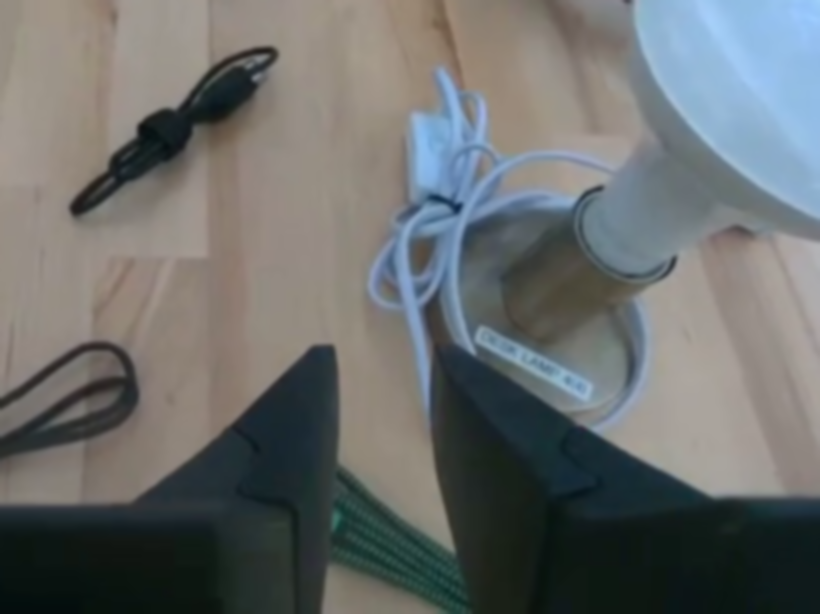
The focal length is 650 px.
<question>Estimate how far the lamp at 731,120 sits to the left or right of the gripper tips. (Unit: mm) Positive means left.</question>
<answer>-75</answer>
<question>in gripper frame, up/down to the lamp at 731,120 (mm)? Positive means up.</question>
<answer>+36</answer>
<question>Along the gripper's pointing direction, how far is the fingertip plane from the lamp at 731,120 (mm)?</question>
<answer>43</answer>
